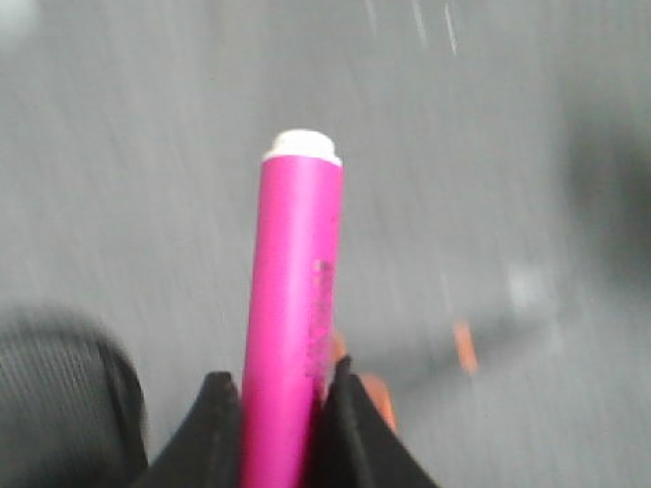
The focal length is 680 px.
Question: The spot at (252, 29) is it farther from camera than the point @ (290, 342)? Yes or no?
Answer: yes

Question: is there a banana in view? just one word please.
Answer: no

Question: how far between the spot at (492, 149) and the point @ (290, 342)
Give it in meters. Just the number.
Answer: 0.394

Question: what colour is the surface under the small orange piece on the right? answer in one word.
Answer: grey

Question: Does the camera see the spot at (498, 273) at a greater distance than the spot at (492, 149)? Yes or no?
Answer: no

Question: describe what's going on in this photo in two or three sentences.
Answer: a bright pink cylinder with a white end, which looks like a marker, is held up between the dark jaws of a gripper. behind it is a blurry grey surface with a few small orange bits on it. there's a dark, mesh-like object at the lower left.

